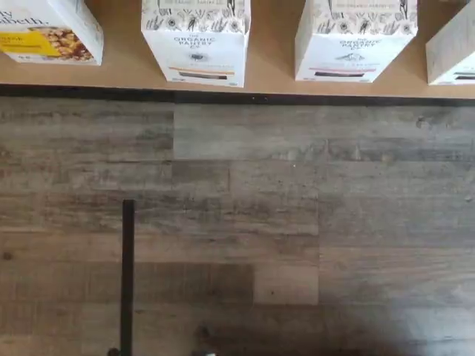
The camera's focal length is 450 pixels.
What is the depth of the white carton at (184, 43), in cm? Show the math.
Actual span ~ 12.3 cm
Edge pixels: (148, 43), (248, 43)
Apparent span = 248 - 148 = 100 px
Distance = focal length * actual span / apparent span = 450 * 12.3 / 100 = 55.4 cm
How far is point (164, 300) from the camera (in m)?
0.735
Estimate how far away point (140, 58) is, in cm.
69.8
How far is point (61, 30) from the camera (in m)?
0.574
